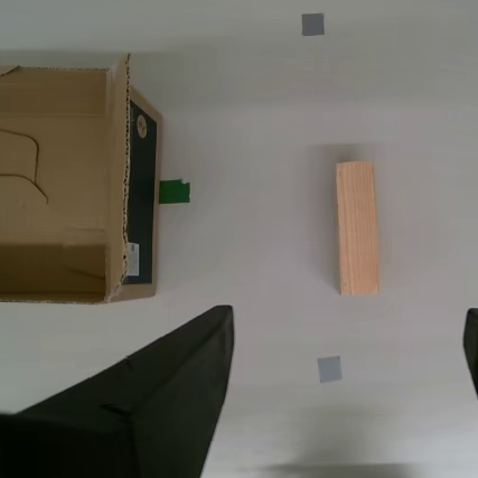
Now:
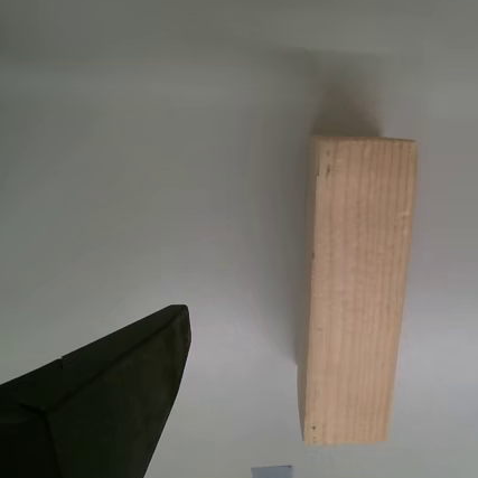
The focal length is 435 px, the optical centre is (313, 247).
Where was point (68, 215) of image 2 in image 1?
[228, 222]
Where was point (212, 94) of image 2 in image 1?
[291, 165]
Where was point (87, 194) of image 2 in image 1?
[237, 211]
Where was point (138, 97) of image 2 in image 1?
[260, 169]
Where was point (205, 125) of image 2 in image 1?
[288, 178]
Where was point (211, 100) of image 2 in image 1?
[290, 167]
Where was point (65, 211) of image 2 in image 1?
[226, 220]
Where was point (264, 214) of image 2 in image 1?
[316, 215]
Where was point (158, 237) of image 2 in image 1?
[267, 229]
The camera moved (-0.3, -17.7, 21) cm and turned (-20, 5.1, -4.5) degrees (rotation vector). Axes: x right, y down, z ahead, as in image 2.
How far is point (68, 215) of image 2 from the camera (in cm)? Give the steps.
In image 1: (228, 222)
Lens distortion: small
Corrected for the turn = (228, 222) rotated by (20, -5.1, 4.5) degrees = (186, 48)
Disparity in y = 48 - 215 = -167 px
Pixels from centre = 48 - 247 = -199 px
Depth = (focal length · move down - pixels from centre · move ahead) / disparity = (435 · (-17.7) - (-199) · 21) / (-167) = (-7699.5 - (-4179)) / (-167) = -3520.5 / (-167) = 21.1 cm
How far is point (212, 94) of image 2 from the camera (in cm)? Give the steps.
In image 1: (291, 165)
Lens distortion: small
Corrected for the turn = (291, 165) rotated by (20, -5.1, 4.5) degrees = (260, -16)
Disparity in y = -16 - 94 = -110 px
Pixels from centre = -16 - 247 = -263 px
Depth = (focal length · move down - pixels from centre · move ahead) / disparity = (435 · (-17.7) - (-263) · 21) / (-110) = (-7699.5 - (-5523)) / (-110) = -2176.5 / (-110) = 19.8 cm
